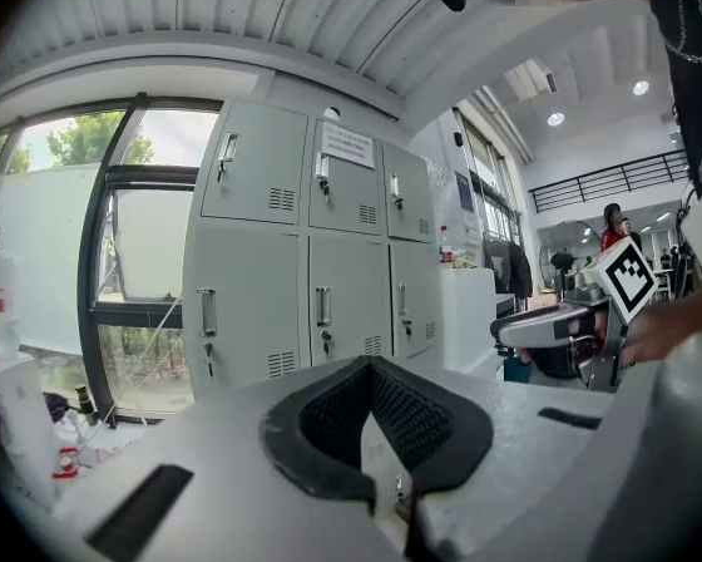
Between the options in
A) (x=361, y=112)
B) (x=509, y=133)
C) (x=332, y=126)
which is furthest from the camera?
(x=509, y=133)

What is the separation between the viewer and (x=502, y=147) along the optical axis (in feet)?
11.392

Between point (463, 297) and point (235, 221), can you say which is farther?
point (463, 297)

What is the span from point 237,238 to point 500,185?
17.598 feet

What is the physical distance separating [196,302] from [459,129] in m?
4.253

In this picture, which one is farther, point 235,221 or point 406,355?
point 406,355

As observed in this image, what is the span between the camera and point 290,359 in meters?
0.494

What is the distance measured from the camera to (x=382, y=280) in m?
0.647

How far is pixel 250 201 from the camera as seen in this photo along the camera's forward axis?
0.460m

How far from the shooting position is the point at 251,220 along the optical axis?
18.27 inches

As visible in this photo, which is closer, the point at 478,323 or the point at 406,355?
the point at 406,355

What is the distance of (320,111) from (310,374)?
5.168 ft

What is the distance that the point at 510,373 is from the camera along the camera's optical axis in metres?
1.042

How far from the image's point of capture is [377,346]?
62.7 centimetres

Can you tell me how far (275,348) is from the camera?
473 mm

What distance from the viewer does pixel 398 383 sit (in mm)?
80

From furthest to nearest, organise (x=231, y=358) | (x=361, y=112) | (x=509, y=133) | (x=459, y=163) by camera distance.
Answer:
(x=509, y=133), (x=459, y=163), (x=361, y=112), (x=231, y=358)

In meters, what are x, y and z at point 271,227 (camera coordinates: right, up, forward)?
(-0.218, 0.142, 0.485)

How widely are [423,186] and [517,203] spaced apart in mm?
5275

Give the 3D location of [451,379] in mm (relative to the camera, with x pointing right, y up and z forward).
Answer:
(43, -44, 72)

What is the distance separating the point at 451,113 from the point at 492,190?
5.460 feet

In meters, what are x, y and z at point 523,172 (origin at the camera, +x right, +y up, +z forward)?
(5.367, 3.327, 3.967)

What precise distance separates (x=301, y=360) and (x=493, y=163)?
219.95 inches
